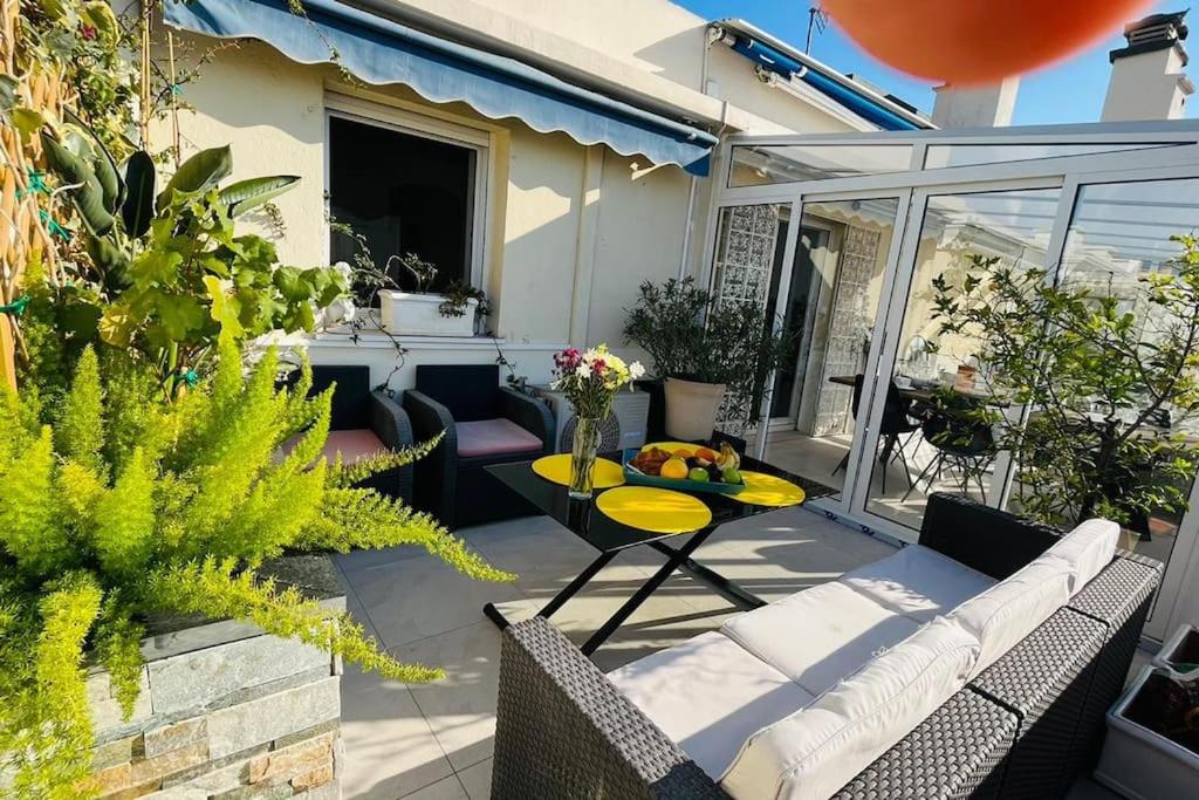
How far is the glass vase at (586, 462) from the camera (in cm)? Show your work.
Edges: (589, 417), (581, 497)
Physical size ≈ 35.3 cm
Size in the image = √((589 − 581)² + (497 − 417)²) = 80 px
Focal length ≈ 580 px
Distance from the camera = focal length × physical size / size in the image = 580 × 35.3 / 80 = 255.9 cm
